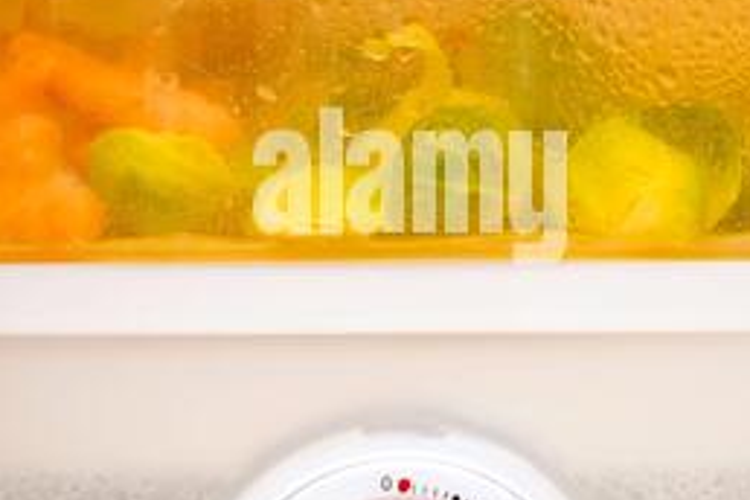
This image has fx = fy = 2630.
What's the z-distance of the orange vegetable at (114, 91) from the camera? 50.1 cm
